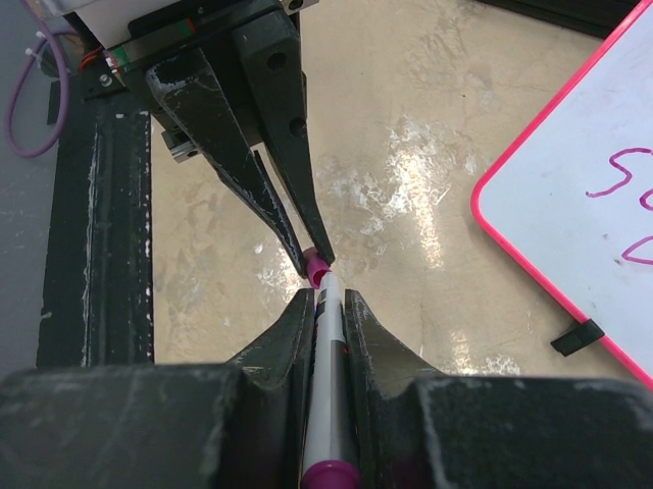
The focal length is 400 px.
Can you tell me which is farther away, the surface at (493, 318) or the surface at (32, 279)?

the surface at (32, 279)

closer one? the surface at (588, 111) / the surface at (534, 60)

the surface at (588, 111)

whats closer to the camera the surface at (168, 186) or the surface at (547, 310)

the surface at (547, 310)

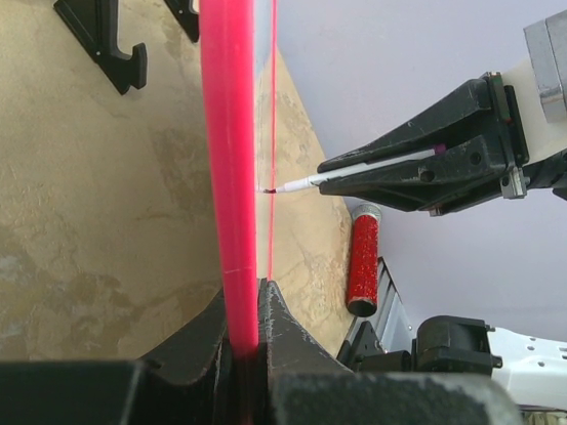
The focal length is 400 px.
Can you tell me which is farther away, the surface at (413, 113) or the surface at (173, 275)?

the surface at (413, 113)

closer one? the surface at (447, 219) / the surface at (181, 120)

the surface at (181, 120)

whats closer to the camera the surface at (375, 119) or the surface at (400, 363)

the surface at (400, 363)

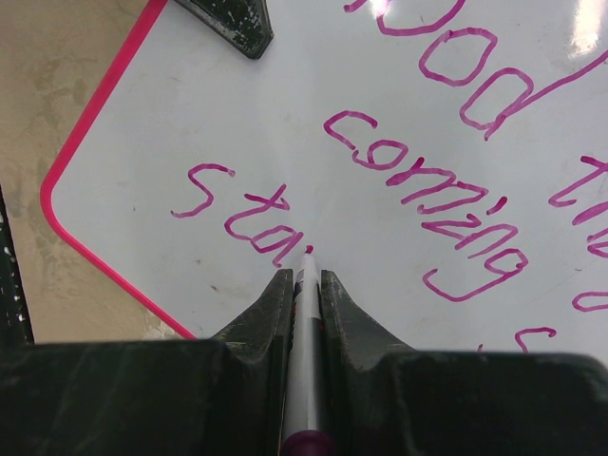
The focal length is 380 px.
Can you tell me which is farther away, the surface at (175, 282) or the surface at (465, 256)?

the surface at (175, 282)

closer one? the surface at (523, 124) / the surface at (15, 69)

the surface at (523, 124)

whats closer to the camera the surface at (5, 229) or the surface at (417, 212)

the surface at (417, 212)

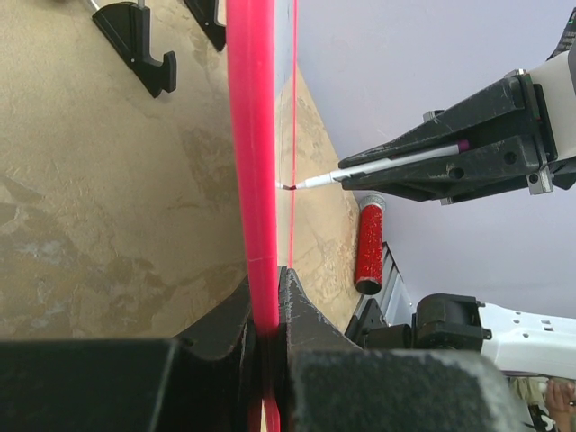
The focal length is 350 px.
Can you tell me which is farther away, the surface at (49, 302) or the surface at (215, 177)?

the surface at (215, 177)

closer one? the surface at (562, 369) / the surface at (101, 214)

the surface at (101, 214)

whats closer to the camera the surface at (302, 180) or the surface at (194, 293)

the surface at (194, 293)

